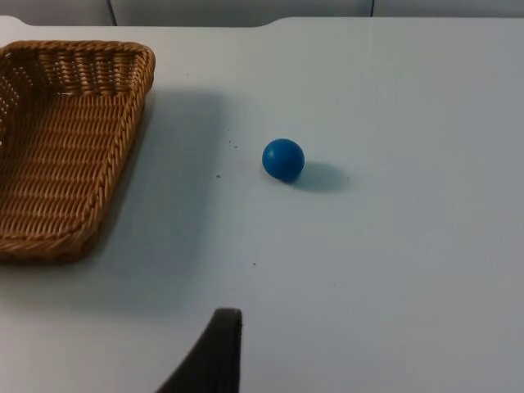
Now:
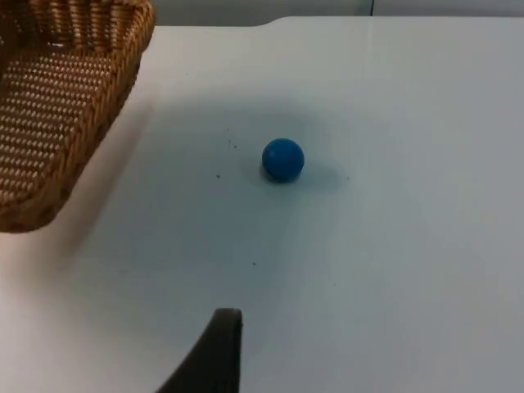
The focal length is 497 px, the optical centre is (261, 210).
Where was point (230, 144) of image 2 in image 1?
[232, 144]
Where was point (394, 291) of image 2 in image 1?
[396, 291]
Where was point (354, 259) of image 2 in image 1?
[357, 259]
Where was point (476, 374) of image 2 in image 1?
[478, 374]
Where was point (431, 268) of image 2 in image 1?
[433, 269]
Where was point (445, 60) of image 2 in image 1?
[446, 61]
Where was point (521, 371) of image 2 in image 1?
[523, 371]
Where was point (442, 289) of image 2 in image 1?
[444, 289]
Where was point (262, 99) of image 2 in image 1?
[263, 99]
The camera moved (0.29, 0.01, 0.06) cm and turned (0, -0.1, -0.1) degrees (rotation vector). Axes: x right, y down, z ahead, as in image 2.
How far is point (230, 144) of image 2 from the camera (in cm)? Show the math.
Match in image 1: (232, 144)
Lens distortion: small
Corrected for the turn = (232, 144) rotated by (0, 0.1, 0.1) degrees = (233, 144)
Parallax in x = 233 - 230 = 3 px, too small to triangulate
Depth ~ 54.9 cm
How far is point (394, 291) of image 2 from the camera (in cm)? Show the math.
Match in image 1: (396, 291)
Lens distortion: small
Corrected for the turn = (396, 291) rotated by (0, 0.1, 0.1) degrees = (397, 291)
Parallax in x = 397 - 394 = 3 px, too small to triangulate
Depth ~ 42.2 cm
